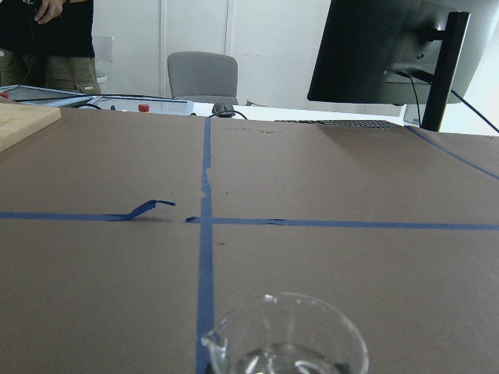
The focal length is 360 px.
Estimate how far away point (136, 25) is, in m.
2.303
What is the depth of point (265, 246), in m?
0.287
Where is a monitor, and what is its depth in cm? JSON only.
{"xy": [390, 47], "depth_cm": 75.9}
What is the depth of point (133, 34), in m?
2.323
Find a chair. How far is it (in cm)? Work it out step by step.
Pixel: (202, 79)
Opposite edges: (168, 75), (237, 78)
Apparent span = √((237 - 168)² + (78 - 75)²) = 69 px
Physical span ≈ 42.3 cm
Depth = focal length × physical span / apparent span = 360 × 42.3 / 69 = 220.7 cm
